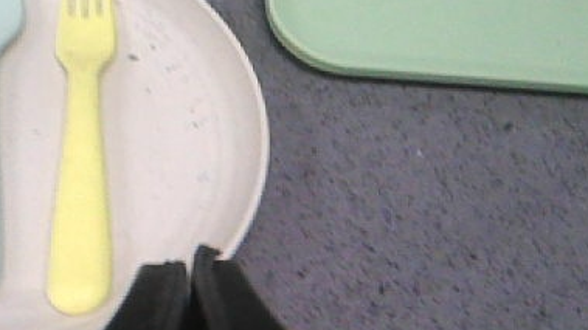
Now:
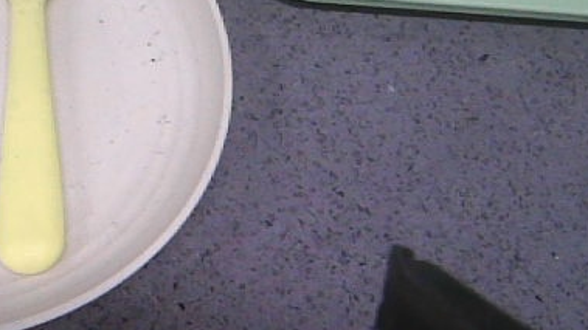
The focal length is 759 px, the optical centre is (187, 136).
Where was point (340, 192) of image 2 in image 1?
[370, 248]
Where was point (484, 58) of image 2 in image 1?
[509, 126]
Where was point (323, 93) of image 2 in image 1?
[352, 157]
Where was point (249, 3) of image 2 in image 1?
[284, 76]
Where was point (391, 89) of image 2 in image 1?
[419, 153]
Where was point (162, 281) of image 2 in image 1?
hidden
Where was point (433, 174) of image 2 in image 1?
[460, 233]
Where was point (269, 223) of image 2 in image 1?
[301, 275]
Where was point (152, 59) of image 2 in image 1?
[195, 124]
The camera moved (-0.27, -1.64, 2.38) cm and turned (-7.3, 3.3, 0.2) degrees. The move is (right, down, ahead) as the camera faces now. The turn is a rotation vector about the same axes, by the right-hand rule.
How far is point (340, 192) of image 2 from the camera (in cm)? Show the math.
Same point in image 1: (370, 248)
Lens distortion: small
With the camera's turn undone = (370, 248) rotated by (7.3, -3.3, -0.2) degrees = (323, 149)
Shift in y = 149 - 192 = -43 px
Pixels from centre = 149 - 136 = 13 px
Depth = (focal length × move down - pixels from centre × move ahead) / shift = (759 × (-1.64) - 13 × 2.38) / (-43) = (-1244.76 - 30.94) / (-43) = -1275.7 / (-43) = 29.7 cm
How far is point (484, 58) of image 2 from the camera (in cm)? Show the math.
Same point in image 1: (509, 126)
Lens distortion: small
With the camera's turn undone = (509, 126) rotated by (7.3, -3.3, -0.2) degrees = (461, 29)
Shift in y = 29 - 58 = -29 px
Pixels from centre = 29 - 136 = -107 px
Depth = (focal length × move down - pixels from centre × move ahead) / shift = (759 × (-1.64) - (-107) × 2.38) / (-29) = (-1244.76 - (-254.66)) / (-29) = -990.1 / (-29) = 34.1 cm
